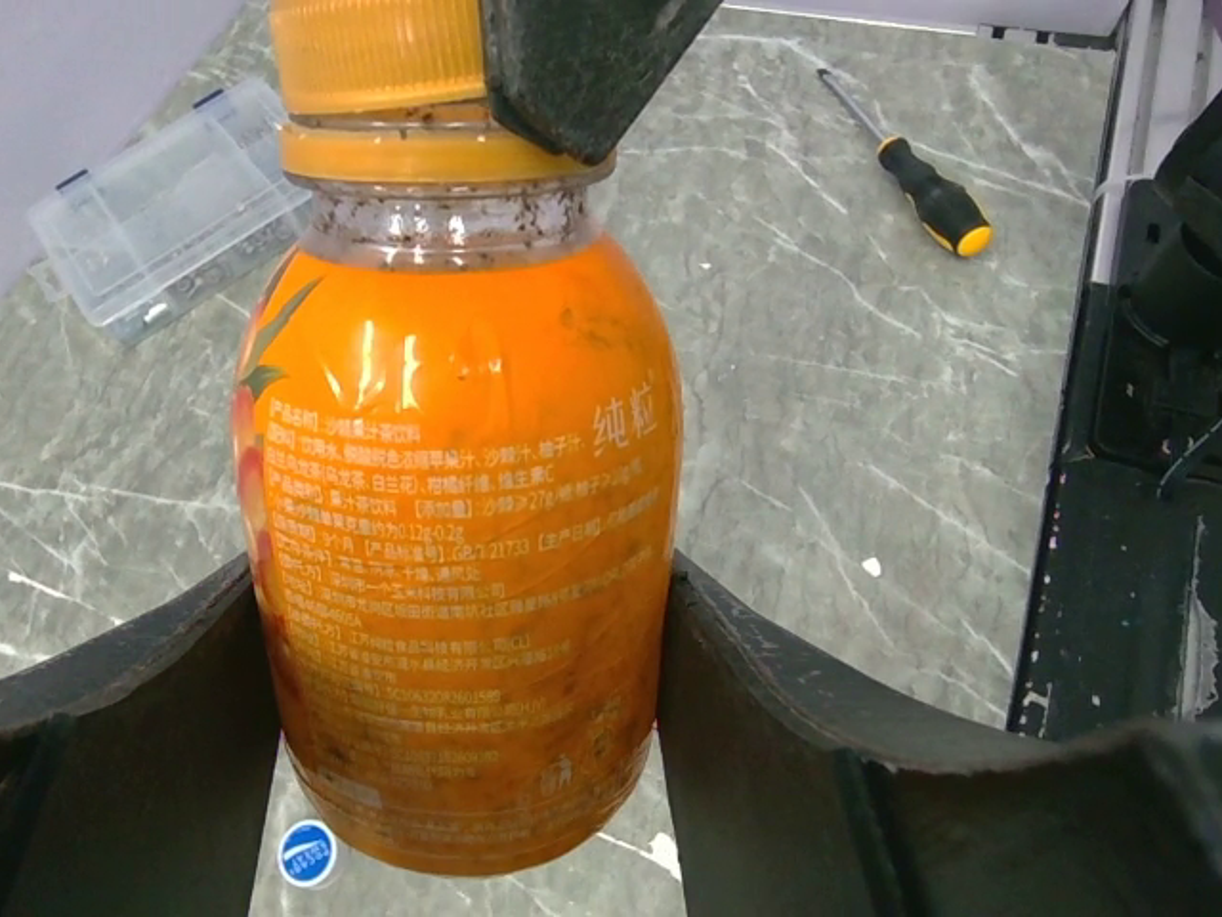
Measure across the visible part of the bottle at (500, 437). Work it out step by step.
Physical span ≈ 5.6 cm
Opposite edges: (235, 437), (680, 437)
Span in pixels = 680 - 235 = 445 px
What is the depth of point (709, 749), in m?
0.10
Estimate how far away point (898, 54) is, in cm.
59.7
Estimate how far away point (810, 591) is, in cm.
42.3
